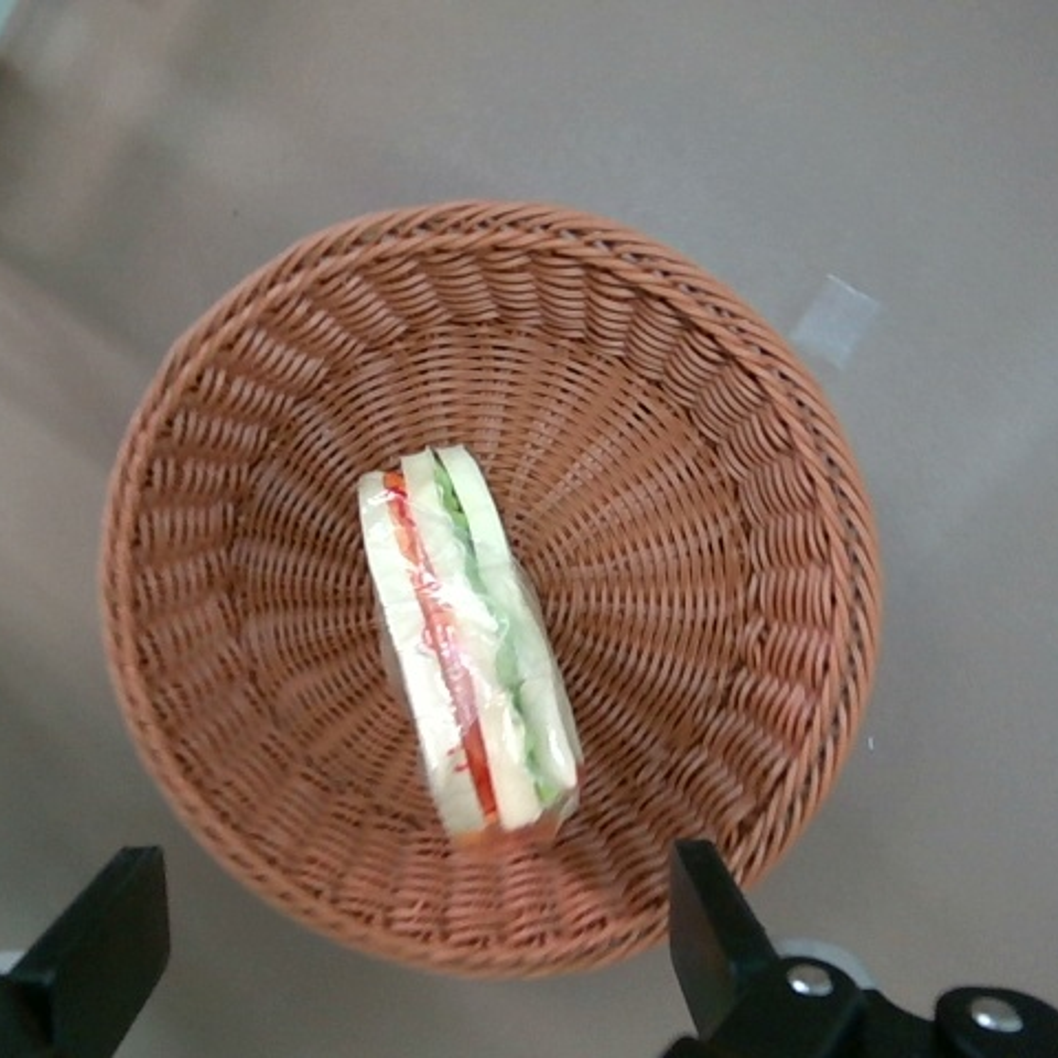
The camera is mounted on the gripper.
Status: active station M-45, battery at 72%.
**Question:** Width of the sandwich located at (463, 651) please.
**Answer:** 5.0 cm

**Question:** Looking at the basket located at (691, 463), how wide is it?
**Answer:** 28.9 cm

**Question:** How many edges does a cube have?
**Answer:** Twelve edges

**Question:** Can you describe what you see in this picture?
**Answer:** A wrapped sandwich with red and green fillings lies in a round, brown woven basket on a grey surface, with two black gripper fingers at the bottom of the view.

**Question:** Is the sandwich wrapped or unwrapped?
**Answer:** The sandwich is wrapped in clear plastic.

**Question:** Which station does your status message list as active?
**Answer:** The active station is M-45.

